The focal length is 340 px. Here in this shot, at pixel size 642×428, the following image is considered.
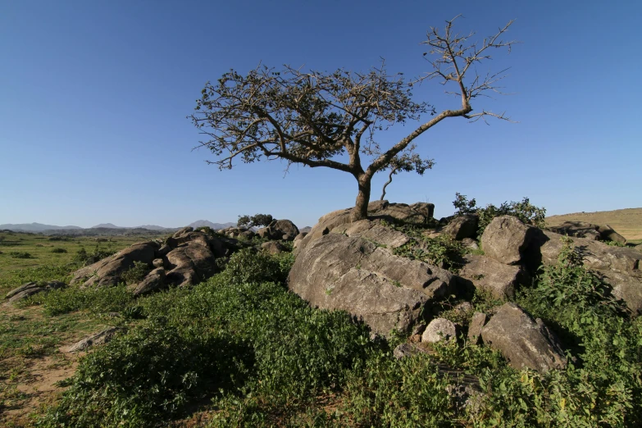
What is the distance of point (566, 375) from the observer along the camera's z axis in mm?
5777

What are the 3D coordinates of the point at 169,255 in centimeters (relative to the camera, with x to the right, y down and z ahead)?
(-923, 252, 2045)

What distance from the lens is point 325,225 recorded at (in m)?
19.4

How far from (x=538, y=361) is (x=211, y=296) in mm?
10478

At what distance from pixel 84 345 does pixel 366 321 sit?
808 centimetres

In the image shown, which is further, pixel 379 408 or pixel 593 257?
pixel 593 257

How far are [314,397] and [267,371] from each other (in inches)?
47.8

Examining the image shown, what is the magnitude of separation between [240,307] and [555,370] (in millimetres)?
8420

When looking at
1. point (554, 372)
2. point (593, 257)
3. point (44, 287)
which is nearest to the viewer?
point (554, 372)

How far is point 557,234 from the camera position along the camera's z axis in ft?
37.6

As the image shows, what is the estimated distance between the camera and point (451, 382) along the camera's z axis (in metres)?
5.93

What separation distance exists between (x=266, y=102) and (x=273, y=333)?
12.5 metres

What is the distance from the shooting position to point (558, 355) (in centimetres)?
678

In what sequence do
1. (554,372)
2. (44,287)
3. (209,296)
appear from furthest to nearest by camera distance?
1. (44,287)
2. (209,296)
3. (554,372)

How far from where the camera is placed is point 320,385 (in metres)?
6.79

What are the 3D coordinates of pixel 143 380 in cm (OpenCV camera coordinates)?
(-353, 329, 666)

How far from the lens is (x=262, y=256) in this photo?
1541 centimetres

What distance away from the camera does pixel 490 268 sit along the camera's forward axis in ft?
34.9

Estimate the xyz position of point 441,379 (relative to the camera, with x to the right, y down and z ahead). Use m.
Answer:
(2.18, 2.99, 6.08)

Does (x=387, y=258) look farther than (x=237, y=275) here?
No

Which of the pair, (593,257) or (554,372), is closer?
(554,372)

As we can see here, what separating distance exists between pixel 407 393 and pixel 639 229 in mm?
43991

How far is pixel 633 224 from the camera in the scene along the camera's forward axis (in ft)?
143
